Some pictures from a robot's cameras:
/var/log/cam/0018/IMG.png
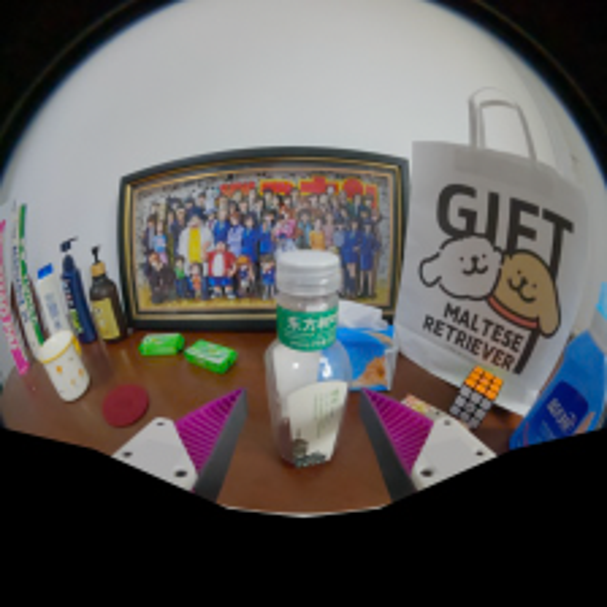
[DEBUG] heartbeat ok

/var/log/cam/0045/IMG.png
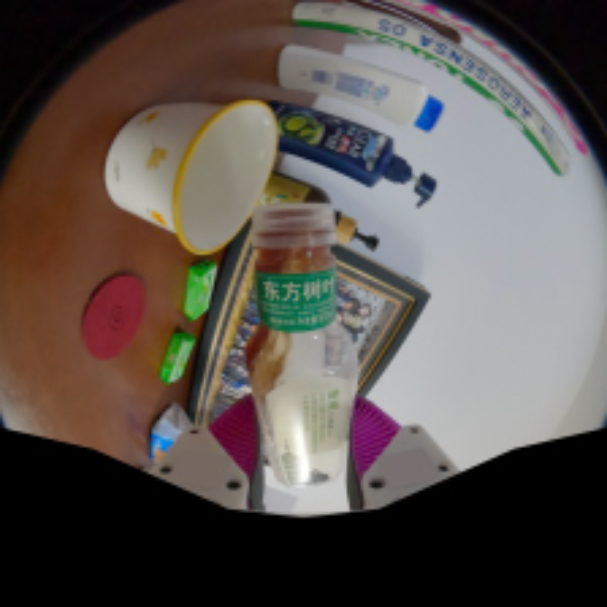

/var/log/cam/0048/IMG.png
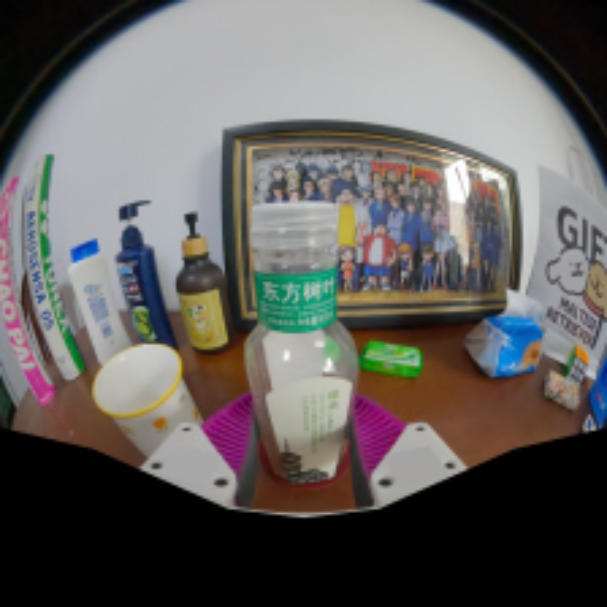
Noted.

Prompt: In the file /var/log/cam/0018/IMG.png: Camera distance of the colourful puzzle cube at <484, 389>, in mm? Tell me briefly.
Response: Around 206 mm.

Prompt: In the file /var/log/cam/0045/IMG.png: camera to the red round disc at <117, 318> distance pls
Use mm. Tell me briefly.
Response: Looks like 171 mm.

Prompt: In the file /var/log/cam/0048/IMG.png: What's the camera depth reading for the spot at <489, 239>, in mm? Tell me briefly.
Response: About 350 mm from the camera.

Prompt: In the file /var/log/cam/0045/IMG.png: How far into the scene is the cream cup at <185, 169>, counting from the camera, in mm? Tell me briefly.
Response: 81 mm, roughly.

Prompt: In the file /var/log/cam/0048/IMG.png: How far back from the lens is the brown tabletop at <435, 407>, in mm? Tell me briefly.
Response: Around 223 mm.

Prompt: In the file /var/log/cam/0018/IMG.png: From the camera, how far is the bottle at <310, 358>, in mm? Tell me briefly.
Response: 149 mm or so.

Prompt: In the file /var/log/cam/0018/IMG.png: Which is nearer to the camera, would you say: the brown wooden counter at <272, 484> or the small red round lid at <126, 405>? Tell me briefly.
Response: Closer: the brown wooden counter

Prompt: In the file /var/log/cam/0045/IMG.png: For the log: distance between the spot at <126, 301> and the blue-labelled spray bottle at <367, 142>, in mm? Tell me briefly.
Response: Roughly 302 mm in a straight line.

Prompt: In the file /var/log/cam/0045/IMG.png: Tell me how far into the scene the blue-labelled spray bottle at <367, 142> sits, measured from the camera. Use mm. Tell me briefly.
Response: Its depth is about 216 mm.

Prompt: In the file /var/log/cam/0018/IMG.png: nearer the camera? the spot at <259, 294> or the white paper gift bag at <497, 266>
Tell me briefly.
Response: The white paper gift bag at <497, 266>.

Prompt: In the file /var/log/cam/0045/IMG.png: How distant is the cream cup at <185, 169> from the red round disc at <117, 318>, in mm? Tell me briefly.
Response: I'd say 171 mm.

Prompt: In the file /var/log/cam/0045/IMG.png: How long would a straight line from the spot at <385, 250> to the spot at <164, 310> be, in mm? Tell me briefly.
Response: Just about 380 mm.

